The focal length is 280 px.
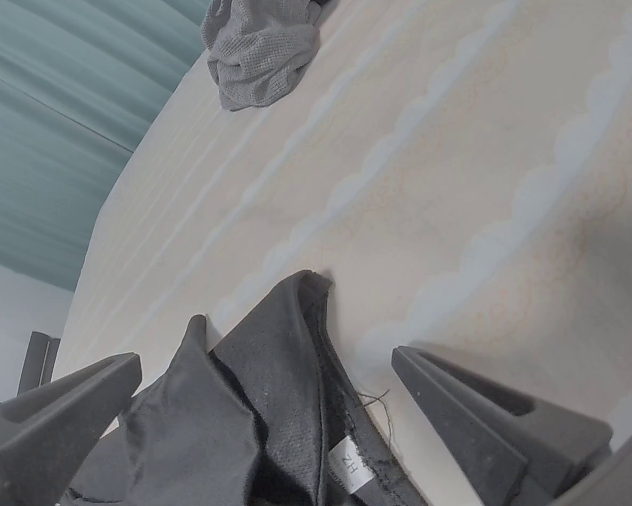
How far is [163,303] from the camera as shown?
254 millimetres

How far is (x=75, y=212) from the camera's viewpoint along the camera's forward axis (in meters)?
1.442

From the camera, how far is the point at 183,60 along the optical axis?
3.518 ft

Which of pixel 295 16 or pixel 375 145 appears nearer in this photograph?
pixel 375 145

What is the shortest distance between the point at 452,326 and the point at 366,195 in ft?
0.251

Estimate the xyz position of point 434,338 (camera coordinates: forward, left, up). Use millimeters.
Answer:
(103, -45, -32)

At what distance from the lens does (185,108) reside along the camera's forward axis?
571 mm

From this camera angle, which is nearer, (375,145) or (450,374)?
(450,374)

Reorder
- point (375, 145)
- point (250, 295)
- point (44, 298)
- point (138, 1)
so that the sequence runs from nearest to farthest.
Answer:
point (375, 145)
point (250, 295)
point (138, 1)
point (44, 298)

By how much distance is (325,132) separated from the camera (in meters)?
0.181

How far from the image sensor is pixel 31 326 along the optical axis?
144.1cm

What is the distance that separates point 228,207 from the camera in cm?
23.1

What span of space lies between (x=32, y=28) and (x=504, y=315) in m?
1.839

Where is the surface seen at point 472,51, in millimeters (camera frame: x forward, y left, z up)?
(123, -93, 106)

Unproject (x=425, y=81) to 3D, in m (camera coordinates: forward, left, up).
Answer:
(0.139, -0.067, 0.094)

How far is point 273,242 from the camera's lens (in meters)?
0.178

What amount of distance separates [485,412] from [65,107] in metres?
1.824

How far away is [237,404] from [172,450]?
0.279ft

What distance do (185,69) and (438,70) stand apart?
146.2cm

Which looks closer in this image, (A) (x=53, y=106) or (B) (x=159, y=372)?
(B) (x=159, y=372)

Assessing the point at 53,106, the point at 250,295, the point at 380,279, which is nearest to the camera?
the point at 380,279

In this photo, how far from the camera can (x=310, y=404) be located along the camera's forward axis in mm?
115

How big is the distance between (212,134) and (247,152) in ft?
0.446
